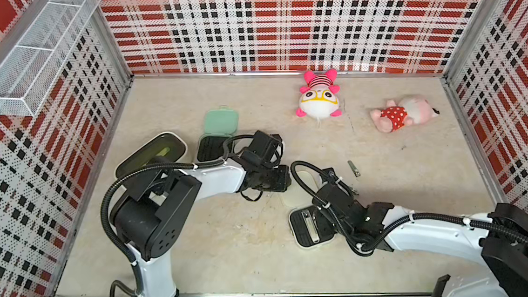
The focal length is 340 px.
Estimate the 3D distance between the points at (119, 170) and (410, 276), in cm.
79.0
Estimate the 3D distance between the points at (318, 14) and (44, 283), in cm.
104.9
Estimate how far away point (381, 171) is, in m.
0.996
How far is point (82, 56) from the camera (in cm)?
101.6
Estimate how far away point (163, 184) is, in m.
0.553
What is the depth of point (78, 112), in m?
0.989
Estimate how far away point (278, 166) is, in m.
0.871
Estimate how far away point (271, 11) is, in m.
1.087
